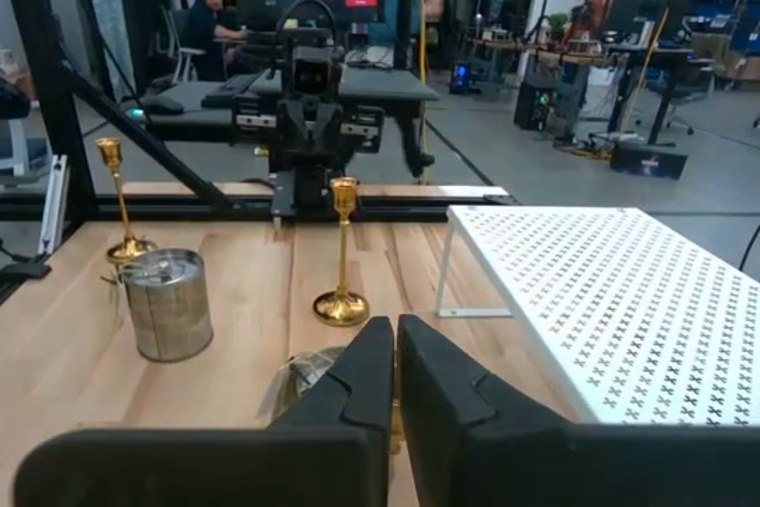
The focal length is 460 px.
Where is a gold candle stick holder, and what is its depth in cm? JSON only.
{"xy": [338, 307], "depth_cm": 53.4}
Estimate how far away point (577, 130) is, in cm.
439.5
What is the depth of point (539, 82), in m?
4.477
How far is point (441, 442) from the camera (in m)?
0.070
